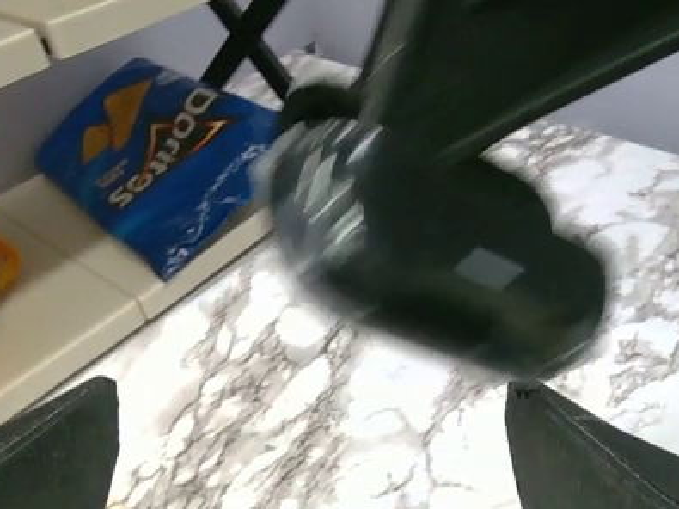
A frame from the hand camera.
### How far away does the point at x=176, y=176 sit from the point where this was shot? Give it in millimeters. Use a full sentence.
The point at x=176, y=176 sits 581 mm from the camera.

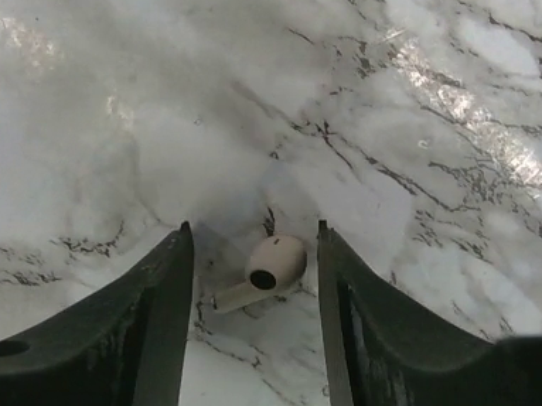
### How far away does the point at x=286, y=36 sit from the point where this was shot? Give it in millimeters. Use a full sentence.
The point at x=286, y=36 sits 136 mm from the camera.

